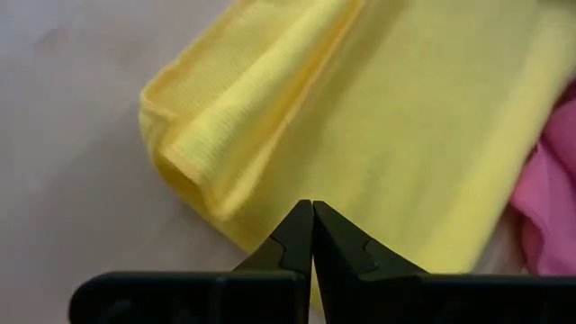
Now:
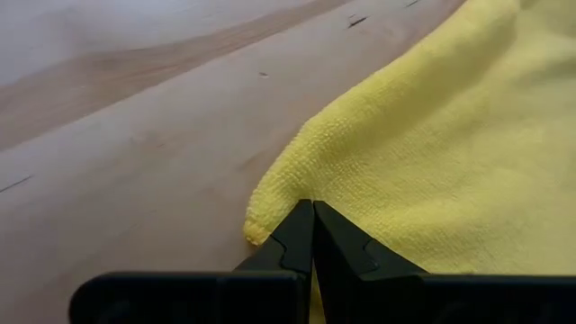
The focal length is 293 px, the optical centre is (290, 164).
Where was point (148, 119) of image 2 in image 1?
out of view
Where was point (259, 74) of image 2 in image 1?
out of view
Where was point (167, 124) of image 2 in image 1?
out of view
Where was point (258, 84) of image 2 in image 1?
out of view
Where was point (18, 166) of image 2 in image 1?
out of view
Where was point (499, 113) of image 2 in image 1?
out of view
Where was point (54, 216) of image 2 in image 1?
out of view
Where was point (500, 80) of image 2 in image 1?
out of view
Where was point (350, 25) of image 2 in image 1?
out of view
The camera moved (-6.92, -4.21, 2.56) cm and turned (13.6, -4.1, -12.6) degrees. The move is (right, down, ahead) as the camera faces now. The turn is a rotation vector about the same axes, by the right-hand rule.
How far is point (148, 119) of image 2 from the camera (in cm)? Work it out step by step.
In image 1: out of view, so can't triangulate
Depth: about 10.6 cm
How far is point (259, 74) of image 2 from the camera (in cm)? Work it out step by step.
In image 1: out of view, so can't triangulate
Depth: about 12.4 cm
